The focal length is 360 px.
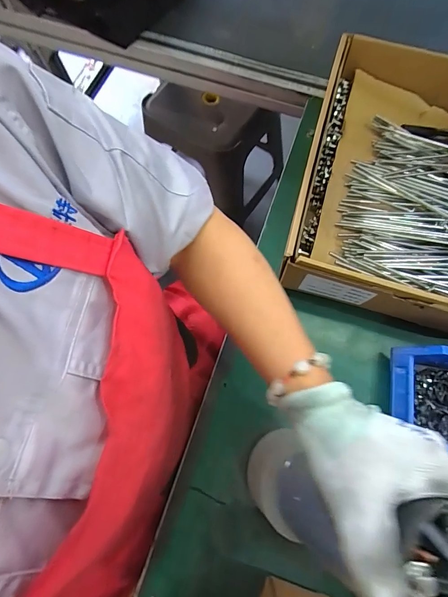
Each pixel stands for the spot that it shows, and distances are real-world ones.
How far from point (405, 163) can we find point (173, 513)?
510mm

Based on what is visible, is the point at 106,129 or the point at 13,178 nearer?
the point at 13,178

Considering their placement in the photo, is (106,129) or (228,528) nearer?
(106,129)

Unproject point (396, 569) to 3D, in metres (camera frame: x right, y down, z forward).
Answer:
(0.086, 0.133, 0.184)

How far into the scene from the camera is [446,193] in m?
0.452

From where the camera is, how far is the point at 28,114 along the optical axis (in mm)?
191

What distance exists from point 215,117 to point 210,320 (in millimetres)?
677

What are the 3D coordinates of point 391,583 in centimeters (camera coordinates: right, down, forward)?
(8.2, 13.6, 18.0)

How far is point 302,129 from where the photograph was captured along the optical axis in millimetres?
556

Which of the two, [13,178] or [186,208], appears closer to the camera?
[13,178]

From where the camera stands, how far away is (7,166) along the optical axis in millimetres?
180

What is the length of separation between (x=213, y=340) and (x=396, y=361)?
0.230m

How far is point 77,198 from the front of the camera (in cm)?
21.8

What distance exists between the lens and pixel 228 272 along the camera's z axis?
0.981ft

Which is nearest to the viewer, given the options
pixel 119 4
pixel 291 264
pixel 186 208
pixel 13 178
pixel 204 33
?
pixel 13 178

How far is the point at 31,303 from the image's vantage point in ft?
0.628

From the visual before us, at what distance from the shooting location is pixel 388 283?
0.373 metres

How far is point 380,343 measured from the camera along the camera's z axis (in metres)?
0.453

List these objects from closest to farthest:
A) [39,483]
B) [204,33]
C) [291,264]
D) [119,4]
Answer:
[39,483], [291,264], [119,4], [204,33]

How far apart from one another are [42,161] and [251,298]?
0.171 meters

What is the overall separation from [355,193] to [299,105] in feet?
0.800

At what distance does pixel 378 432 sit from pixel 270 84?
57.1 cm

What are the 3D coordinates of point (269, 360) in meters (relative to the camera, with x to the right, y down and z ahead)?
(0.038, 0.048, 0.292)
